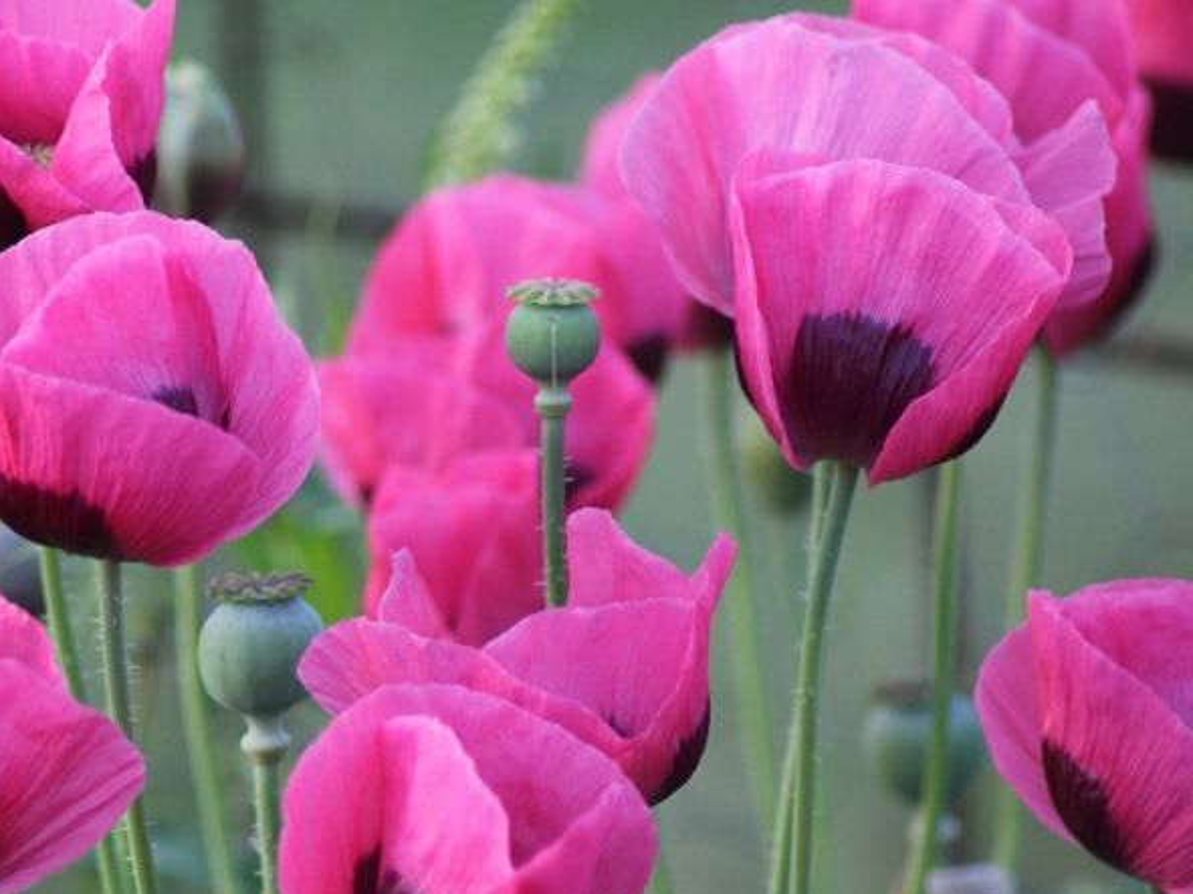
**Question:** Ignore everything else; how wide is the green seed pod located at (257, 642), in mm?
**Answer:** 21 mm

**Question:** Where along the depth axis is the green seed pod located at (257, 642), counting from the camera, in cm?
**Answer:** 84.5 cm

